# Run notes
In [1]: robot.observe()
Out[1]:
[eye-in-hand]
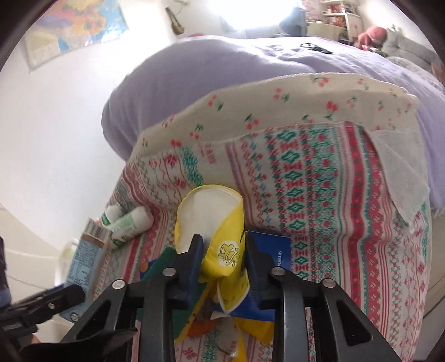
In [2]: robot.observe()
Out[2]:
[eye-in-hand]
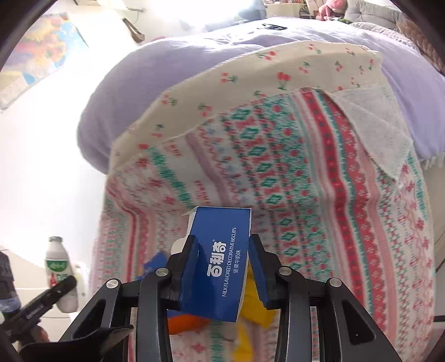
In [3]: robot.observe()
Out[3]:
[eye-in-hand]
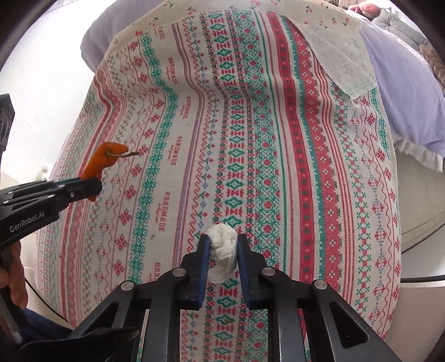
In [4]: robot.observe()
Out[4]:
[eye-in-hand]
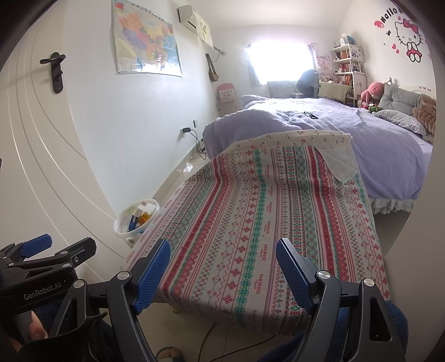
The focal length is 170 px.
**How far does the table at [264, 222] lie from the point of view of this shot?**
0.390 meters.

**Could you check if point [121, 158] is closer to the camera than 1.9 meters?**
Yes.

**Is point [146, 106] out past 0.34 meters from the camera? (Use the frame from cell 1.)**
No.

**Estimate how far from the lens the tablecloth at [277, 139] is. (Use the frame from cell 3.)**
0.175 meters.

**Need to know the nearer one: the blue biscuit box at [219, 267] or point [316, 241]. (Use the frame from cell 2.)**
The blue biscuit box at [219, 267].

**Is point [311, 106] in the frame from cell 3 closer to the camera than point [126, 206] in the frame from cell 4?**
Yes.

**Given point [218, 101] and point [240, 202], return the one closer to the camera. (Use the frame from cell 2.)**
Point [218, 101].

